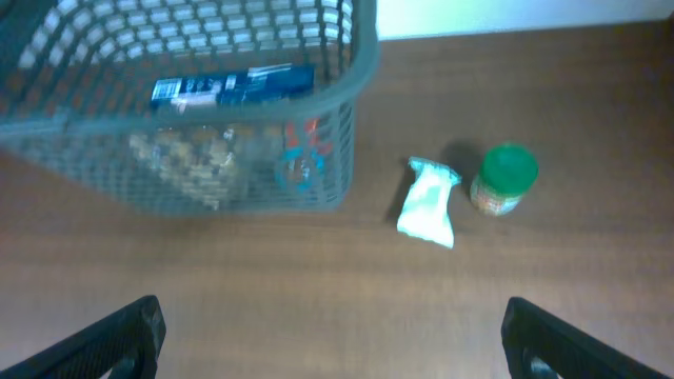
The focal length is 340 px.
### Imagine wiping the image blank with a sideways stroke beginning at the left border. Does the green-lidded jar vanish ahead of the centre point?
No

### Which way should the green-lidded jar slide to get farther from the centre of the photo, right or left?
Right

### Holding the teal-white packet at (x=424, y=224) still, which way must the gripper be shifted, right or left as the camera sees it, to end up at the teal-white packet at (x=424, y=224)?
Right

